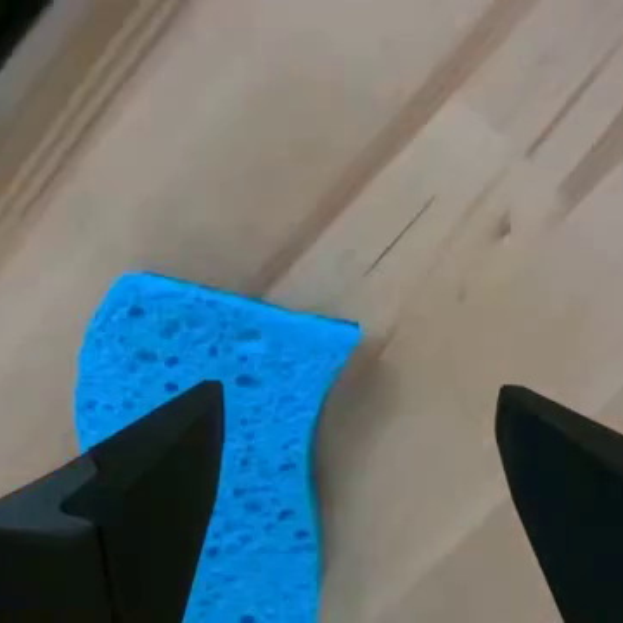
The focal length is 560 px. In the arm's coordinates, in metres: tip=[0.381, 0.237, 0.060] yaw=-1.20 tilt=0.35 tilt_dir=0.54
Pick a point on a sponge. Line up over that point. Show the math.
Sponge: at (262, 440)
Where the gripper would land: (368, 386)
Gap right in the picture ≈ -0.027 m
Gap up in the picture ≈ -0.011 m
Picture right, in the arm's axes = (cos(yaw), sin(yaw)) = (cos(-1.20), sin(-1.20)) = (0.362, -0.932)
Picture up, in the arm's axes = (-sin(yaw), cos(yaw)) = (0.932, 0.362)
Move = gap right × picture right + gap up × picture up = -0.027 × (0.362, -0.932) + (-0.011) × (0.932, 0.362) = (-0.020, 0.021) m
Goal = tip + move = (0.381, 0.237) + (-0.020, 0.021) = (0.361, 0.258) m
Distance to move = √((-0.020)² + 0.021²) = 0.029 m
Lined up already (within 0.02 m)? 0.029 ≥ 0.02, so no
